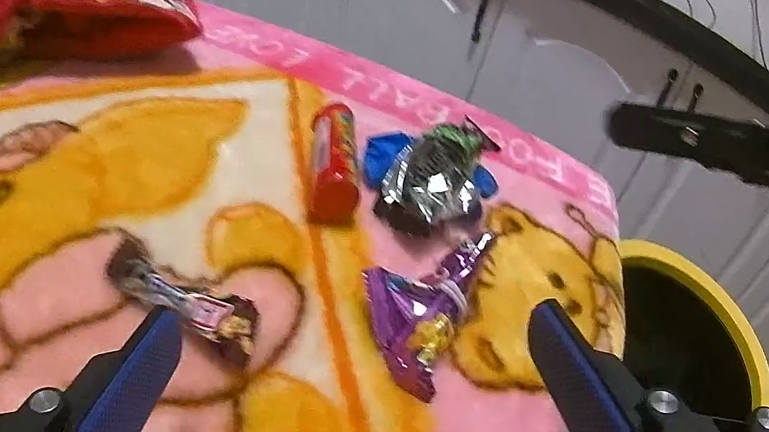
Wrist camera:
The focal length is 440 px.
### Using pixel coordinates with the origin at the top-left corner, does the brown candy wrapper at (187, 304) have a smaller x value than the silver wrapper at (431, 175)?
yes

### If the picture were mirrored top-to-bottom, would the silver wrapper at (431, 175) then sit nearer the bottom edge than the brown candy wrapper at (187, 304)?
yes

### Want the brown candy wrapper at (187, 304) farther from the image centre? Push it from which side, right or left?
right

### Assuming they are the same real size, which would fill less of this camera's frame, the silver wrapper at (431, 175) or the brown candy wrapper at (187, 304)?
the silver wrapper

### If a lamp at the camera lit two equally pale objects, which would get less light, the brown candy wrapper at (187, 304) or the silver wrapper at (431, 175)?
the silver wrapper

